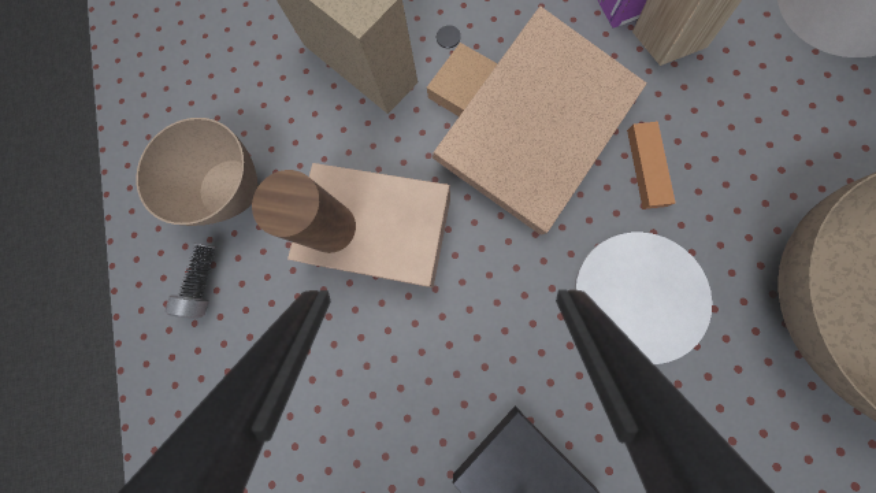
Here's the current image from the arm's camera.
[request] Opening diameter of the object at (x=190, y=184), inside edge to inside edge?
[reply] 7.8 centimeters.
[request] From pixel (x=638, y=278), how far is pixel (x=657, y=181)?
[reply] 7.4 centimeters.
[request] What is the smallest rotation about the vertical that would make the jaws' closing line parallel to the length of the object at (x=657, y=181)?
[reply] 85°.
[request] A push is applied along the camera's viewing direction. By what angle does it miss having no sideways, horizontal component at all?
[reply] 10°.
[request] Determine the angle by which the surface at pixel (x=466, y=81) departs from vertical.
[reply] 90°.
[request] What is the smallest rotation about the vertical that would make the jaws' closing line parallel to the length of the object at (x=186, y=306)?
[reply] 79°.
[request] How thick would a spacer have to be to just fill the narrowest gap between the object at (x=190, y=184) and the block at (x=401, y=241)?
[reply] 4.2 centimeters.
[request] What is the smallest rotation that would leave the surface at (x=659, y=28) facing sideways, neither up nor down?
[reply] 0°.
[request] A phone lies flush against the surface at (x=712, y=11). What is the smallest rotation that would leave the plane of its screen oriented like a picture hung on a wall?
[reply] 10°.
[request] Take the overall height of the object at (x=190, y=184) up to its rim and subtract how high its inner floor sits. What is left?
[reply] 3.9 centimeters.
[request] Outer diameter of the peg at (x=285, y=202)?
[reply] 3.6 centimeters.
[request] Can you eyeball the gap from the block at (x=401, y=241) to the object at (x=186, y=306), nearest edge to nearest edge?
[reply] 7.1 centimeters.
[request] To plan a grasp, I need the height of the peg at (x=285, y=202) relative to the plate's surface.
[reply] 6.1 centimeters.
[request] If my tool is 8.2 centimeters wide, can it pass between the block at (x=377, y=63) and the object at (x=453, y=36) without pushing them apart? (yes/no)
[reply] No.
